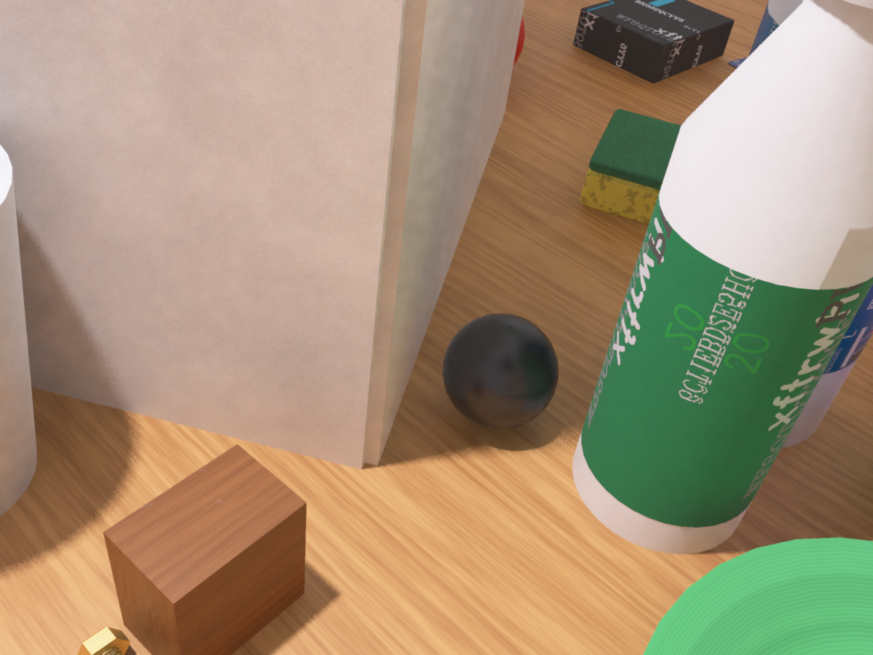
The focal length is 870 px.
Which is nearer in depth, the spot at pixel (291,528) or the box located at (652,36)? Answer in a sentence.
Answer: The spot at pixel (291,528) is nearer the lens.
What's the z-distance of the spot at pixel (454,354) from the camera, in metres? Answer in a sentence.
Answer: Its depth is about 0.312 meters.
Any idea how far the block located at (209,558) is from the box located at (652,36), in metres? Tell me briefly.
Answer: Approximately 0.477 meters.
